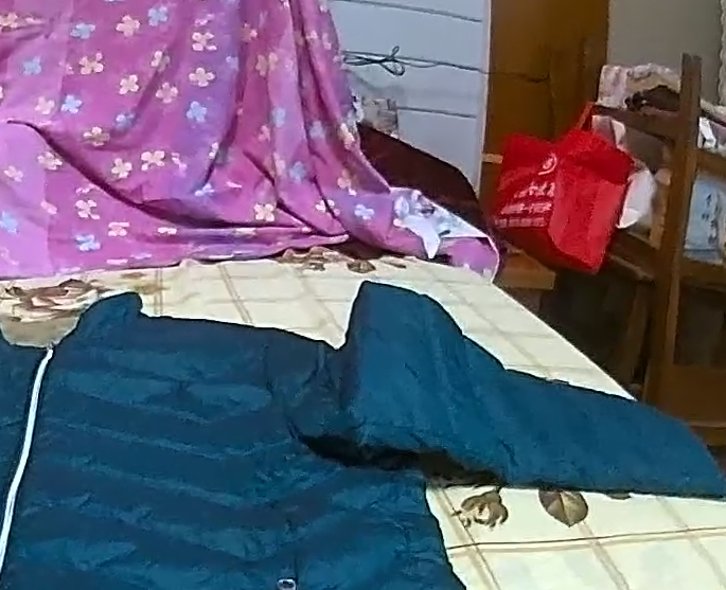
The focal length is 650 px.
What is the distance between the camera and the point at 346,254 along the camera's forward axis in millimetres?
1161

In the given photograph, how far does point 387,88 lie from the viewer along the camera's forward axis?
56.12 inches

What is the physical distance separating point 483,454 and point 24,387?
0.398 meters

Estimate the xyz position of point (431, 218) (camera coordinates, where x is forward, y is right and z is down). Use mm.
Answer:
(1258, 135, -150)

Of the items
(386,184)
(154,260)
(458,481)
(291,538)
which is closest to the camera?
(291,538)

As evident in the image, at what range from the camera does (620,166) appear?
4.262 ft

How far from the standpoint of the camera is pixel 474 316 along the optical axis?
0.872 metres

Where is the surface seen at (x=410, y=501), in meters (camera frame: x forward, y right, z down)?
(0.428, 0.035, 0.137)

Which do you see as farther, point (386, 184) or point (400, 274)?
point (386, 184)

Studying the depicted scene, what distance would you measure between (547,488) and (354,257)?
0.697 m

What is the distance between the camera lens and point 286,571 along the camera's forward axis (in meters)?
0.353

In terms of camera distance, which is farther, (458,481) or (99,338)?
(99,338)

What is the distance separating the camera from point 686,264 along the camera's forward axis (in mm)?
1206

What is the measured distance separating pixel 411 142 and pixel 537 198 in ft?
1.004

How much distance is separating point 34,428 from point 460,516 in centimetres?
34.4

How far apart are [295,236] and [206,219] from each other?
16.2 centimetres

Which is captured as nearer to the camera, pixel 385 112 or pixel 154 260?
pixel 154 260

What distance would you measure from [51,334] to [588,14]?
1.469 m

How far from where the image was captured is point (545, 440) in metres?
0.538

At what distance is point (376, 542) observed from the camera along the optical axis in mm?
380

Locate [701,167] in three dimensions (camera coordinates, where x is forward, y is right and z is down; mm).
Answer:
(1174, 678, -300)

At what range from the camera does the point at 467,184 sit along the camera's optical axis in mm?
1458

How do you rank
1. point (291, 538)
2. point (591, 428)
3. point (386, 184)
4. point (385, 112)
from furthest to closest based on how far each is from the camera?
point (385, 112) > point (386, 184) > point (591, 428) > point (291, 538)
